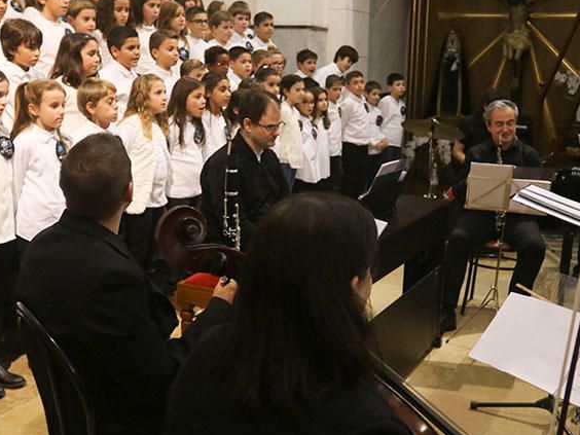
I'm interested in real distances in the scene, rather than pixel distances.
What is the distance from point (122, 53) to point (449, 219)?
99.9 inches

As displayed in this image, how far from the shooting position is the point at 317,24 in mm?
8809

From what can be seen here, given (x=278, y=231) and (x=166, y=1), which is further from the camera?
(x=166, y=1)

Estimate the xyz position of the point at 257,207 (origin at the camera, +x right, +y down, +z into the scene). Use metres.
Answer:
(-0.16, -0.05, 3.63)

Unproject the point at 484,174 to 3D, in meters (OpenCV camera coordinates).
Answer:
(1.20, -0.27, 4.44)

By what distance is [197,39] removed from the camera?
290 inches

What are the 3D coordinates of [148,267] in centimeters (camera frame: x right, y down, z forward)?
(-96, 34, 513)

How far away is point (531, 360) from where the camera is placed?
7.39 ft

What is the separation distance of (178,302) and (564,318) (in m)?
1.54

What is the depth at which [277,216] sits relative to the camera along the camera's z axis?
48.8 inches

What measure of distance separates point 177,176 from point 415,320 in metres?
1.93

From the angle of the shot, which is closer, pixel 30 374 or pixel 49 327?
pixel 49 327

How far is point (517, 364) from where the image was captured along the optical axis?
2251mm

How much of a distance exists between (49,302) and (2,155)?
184 cm

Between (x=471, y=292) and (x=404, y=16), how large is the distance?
243 inches

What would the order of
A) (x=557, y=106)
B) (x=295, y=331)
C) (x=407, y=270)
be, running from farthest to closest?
(x=557, y=106)
(x=407, y=270)
(x=295, y=331)

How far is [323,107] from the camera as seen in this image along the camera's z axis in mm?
6913

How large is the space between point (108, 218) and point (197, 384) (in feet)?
3.42

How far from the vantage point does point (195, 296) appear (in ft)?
9.99

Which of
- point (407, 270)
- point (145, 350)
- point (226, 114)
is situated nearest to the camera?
point (145, 350)

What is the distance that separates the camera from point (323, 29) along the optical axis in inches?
347

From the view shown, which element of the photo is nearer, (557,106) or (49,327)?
(49,327)

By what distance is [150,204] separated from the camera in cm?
472
